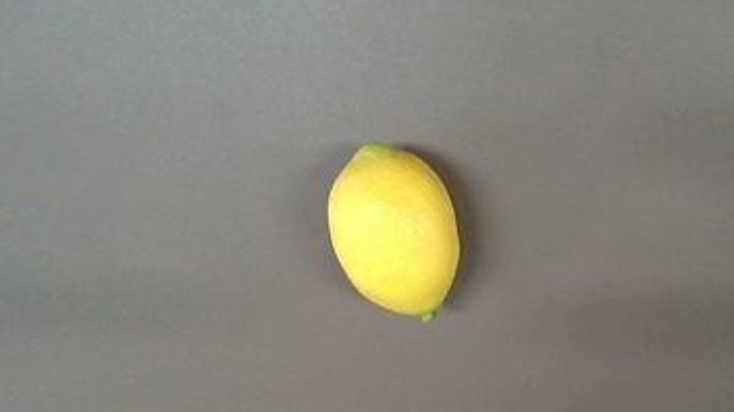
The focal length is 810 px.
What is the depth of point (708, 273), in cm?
43.5
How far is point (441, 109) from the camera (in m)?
0.420
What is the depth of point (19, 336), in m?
0.473
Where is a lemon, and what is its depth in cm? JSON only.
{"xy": [391, 209], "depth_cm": 38.8}
